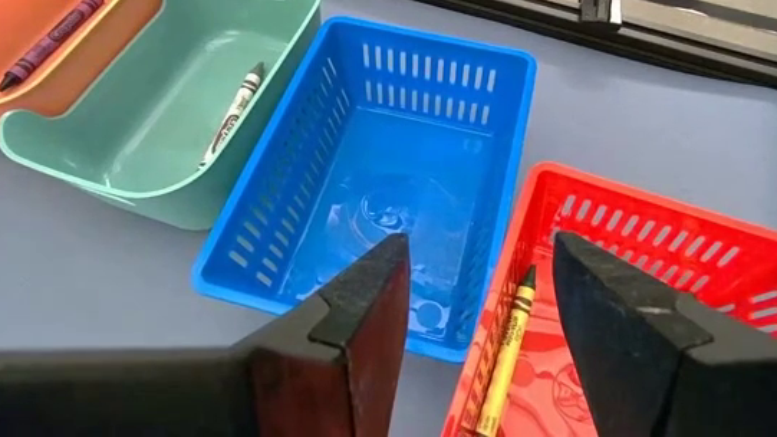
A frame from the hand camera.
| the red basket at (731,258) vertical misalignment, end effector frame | Down: 5 centimetres. |
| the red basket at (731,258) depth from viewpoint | 20 centimetres. |
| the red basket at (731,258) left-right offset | Right: 11 centimetres. |
